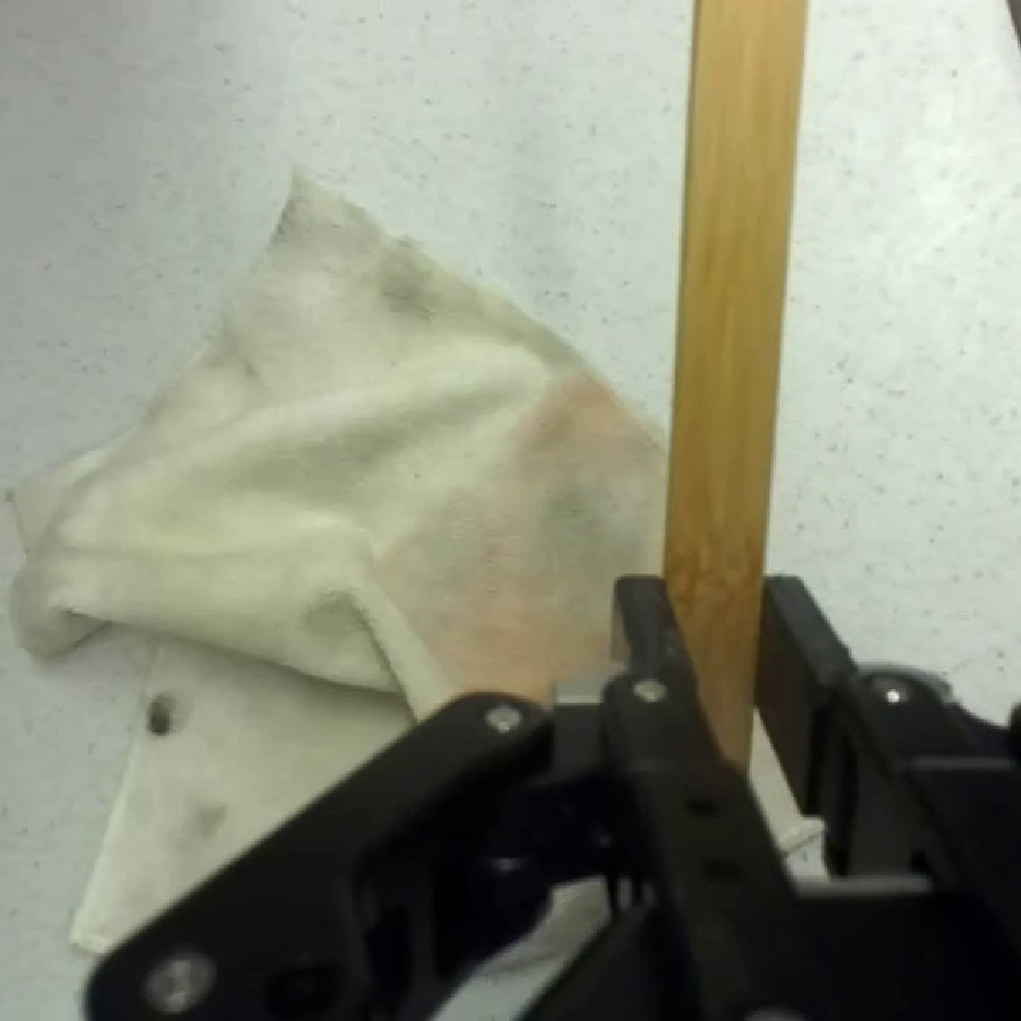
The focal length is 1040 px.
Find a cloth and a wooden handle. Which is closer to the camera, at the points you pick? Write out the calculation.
Cloth: at (360, 519), depth ≈ 35.5 cm
Wooden handle: at (745, 139), depth ≈ 15.6 cm
Comparison: 15.6 < 35.5
Closer: wooden handle
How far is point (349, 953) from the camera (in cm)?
8.8
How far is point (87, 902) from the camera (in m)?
0.362
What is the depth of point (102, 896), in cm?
36.1
